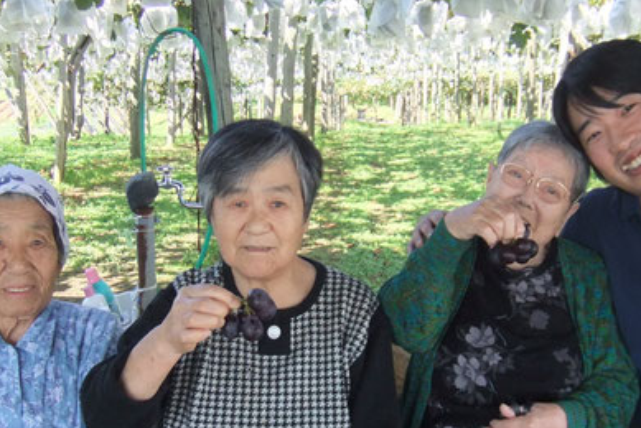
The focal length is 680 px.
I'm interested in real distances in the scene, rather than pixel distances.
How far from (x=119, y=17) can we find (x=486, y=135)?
19639 mm

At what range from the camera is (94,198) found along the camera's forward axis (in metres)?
12.6

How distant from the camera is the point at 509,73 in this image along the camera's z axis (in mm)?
41138

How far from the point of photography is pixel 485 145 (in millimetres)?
20378

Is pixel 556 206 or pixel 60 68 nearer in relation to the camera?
pixel 556 206

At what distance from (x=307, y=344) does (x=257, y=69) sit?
21678 millimetres

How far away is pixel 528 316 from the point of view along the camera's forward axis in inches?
84.2

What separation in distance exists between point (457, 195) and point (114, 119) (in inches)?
1243

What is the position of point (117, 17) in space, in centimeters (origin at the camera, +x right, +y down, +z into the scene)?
(-162, -156, 569)

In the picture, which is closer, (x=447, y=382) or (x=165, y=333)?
(x=165, y=333)

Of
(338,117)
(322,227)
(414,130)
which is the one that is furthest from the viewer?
(338,117)

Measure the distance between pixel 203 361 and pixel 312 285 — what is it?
0.38m

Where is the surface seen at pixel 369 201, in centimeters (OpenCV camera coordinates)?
(87, -20, 1181)

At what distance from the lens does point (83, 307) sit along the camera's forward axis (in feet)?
7.32

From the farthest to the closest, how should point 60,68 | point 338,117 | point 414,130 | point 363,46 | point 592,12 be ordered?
point 338,117, point 414,130, point 363,46, point 60,68, point 592,12

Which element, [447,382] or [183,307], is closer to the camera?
[183,307]

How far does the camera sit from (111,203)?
39.6ft

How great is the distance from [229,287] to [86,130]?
123ft

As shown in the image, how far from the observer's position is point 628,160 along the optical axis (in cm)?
206

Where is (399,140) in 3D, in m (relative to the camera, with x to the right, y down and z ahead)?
(2.77, -2.51, 23.76)

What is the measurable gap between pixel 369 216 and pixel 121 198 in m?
4.84

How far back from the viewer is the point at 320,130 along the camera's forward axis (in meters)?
27.3

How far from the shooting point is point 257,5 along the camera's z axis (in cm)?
337
